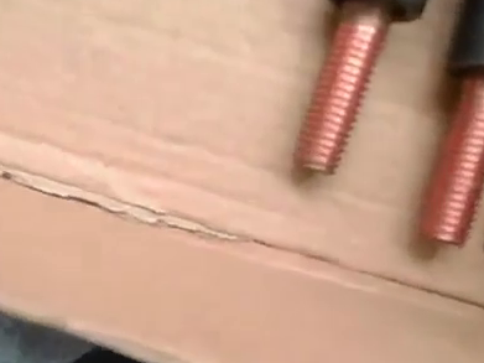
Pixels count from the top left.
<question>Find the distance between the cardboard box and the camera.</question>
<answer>11.3 centimeters from the camera.</answer>
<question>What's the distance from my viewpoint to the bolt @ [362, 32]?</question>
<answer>The bolt @ [362, 32] sits about 10.0 centimeters away.</answer>
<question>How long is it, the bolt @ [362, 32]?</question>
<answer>Best guess, 3.1 centimeters.</answer>
